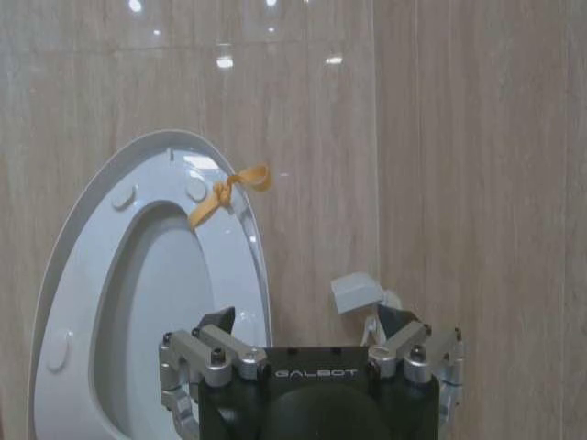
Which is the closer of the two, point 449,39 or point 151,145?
point 449,39

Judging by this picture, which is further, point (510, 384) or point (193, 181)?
point (193, 181)

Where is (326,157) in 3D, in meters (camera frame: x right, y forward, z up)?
(0.076, 0.745, 0.130)

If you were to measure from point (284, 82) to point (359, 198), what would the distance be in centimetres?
29.0

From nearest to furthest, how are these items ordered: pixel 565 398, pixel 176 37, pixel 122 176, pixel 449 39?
pixel 565 398 < pixel 449 39 < pixel 122 176 < pixel 176 37

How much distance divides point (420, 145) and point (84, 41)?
80.0 cm

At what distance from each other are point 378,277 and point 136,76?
706 millimetres

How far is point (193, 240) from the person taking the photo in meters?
0.508

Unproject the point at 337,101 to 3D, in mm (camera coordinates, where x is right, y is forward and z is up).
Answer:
(104, 746, 237)

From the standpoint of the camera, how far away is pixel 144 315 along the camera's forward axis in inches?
20.09

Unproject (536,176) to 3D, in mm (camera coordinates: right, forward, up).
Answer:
(234, 286, 37)

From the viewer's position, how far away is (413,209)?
1.803 feet

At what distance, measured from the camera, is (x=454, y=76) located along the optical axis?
1.372 ft

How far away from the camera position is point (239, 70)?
740mm

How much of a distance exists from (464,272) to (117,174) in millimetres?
575

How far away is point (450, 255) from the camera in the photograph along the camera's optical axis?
1.412 feet

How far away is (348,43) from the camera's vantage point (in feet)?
2.457

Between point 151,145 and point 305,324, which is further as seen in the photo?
point 305,324

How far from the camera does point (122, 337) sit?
0.502 metres

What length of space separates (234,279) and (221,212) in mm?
88

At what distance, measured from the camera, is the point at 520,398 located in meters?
0.305

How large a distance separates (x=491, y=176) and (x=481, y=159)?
0.080 ft

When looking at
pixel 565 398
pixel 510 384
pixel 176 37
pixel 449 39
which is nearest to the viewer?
pixel 565 398
